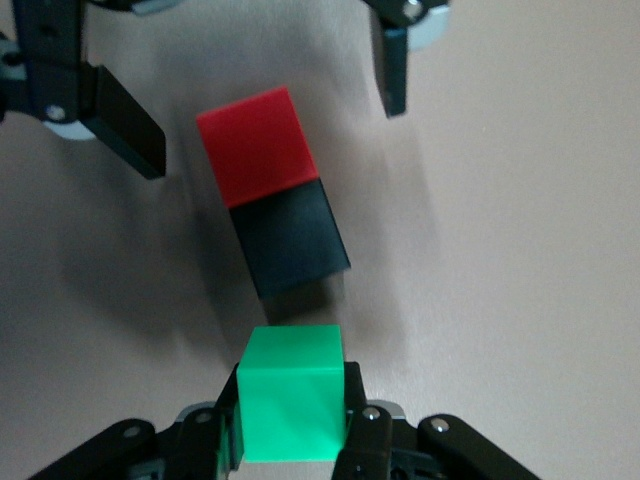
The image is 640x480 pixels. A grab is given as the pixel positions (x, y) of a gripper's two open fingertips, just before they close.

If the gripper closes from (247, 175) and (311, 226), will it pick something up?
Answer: No

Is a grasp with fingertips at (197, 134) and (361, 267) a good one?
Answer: Yes

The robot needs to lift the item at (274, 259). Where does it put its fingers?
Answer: [[213, 224], [343, 179]]

